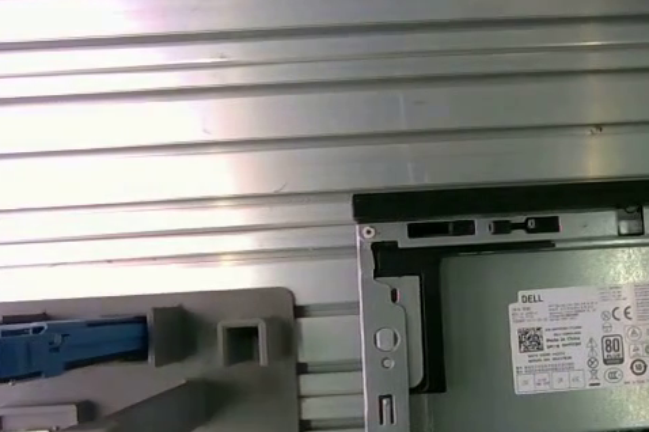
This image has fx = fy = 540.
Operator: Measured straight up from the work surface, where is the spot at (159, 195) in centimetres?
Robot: It's 0.0 cm up.
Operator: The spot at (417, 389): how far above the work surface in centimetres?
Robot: Its height is 16.8 cm.
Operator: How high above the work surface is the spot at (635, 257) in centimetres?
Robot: Its height is 15.7 cm.
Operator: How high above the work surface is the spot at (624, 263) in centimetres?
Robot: It's 15.7 cm up.
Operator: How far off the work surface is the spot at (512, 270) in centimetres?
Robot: It's 15.7 cm up.
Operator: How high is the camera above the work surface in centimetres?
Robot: The camera is at 37.7 cm.
